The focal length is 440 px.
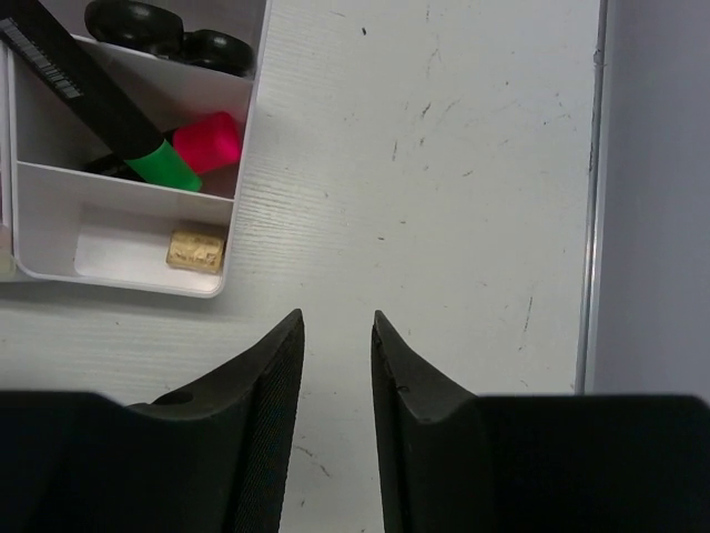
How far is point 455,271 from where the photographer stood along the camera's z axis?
345 millimetres

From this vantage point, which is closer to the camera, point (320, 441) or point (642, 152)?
point (320, 441)

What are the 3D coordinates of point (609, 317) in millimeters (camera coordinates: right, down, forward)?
(235, 41, 399)

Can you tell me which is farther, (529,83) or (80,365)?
(529,83)

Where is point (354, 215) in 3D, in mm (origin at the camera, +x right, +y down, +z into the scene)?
(-1, -42, 323)

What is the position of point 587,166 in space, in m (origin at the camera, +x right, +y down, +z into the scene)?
(0.209, -0.096, 0.389)

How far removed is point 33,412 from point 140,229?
0.888 ft

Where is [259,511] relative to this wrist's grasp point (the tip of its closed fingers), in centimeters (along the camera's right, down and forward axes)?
(-1.3, 3.2, -6.2)

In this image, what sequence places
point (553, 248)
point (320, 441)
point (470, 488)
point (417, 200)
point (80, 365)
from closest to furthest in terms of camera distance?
1. point (470, 488)
2. point (80, 365)
3. point (320, 441)
4. point (417, 200)
5. point (553, 248)

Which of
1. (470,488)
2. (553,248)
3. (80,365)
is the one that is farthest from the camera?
(553,248)

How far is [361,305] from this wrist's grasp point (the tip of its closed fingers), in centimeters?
17.2

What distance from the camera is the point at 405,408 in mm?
70

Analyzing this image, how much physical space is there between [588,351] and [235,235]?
32.5 centimetres

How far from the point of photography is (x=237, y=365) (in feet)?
0.317

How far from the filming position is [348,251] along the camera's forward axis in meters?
0.320

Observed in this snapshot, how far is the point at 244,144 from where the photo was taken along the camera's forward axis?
0.202 m

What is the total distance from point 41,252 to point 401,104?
0.848 feet

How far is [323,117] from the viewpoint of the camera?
1.047ft

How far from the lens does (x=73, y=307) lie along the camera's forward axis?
0.878ft

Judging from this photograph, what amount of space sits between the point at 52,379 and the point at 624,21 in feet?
1.850

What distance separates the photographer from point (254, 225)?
302mm

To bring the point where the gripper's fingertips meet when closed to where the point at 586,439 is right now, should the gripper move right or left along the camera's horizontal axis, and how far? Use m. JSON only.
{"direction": "right", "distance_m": 0.023}

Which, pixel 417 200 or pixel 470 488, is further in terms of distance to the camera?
pixel 417 200

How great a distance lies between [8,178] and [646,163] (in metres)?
0.468

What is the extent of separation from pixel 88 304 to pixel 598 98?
0.451 meters

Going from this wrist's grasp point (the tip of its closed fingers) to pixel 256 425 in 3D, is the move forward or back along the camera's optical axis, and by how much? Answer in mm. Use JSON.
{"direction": "back", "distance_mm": 65}

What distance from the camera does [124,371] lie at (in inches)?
10.79
